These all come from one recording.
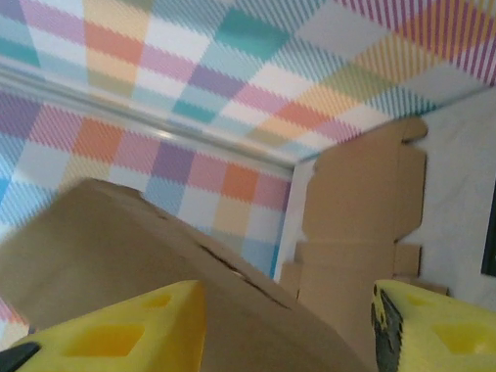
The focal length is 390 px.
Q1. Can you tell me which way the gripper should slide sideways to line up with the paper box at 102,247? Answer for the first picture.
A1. left

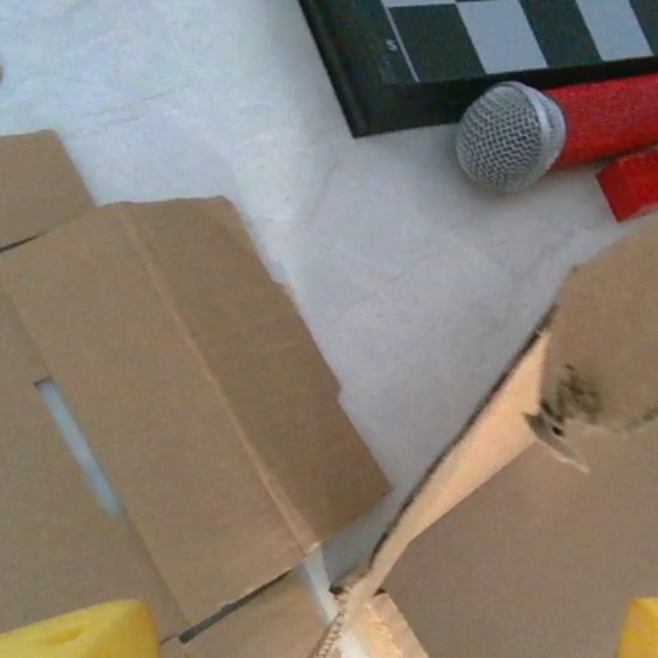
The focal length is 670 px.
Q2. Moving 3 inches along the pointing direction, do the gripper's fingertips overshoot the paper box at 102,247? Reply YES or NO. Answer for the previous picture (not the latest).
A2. YES

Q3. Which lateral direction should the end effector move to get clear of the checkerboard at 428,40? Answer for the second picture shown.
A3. left

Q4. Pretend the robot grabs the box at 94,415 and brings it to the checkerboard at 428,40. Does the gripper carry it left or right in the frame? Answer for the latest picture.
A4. right

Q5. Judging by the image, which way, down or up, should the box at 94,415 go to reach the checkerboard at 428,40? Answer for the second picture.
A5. up

